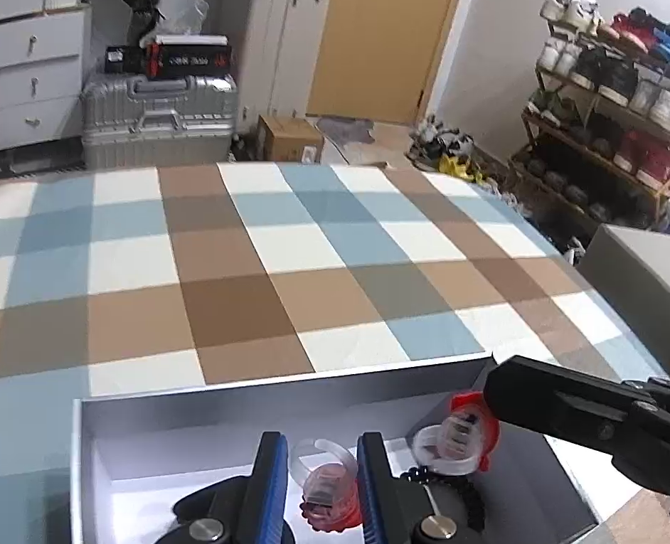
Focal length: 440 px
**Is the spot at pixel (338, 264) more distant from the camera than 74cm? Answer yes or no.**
No.

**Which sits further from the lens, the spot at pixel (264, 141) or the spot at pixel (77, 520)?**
spot at pixel (264, 141)

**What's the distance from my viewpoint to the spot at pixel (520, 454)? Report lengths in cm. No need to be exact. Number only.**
17

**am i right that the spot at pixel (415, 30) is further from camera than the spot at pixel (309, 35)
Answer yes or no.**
Yes.

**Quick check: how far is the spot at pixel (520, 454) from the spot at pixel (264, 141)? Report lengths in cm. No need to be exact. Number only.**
139

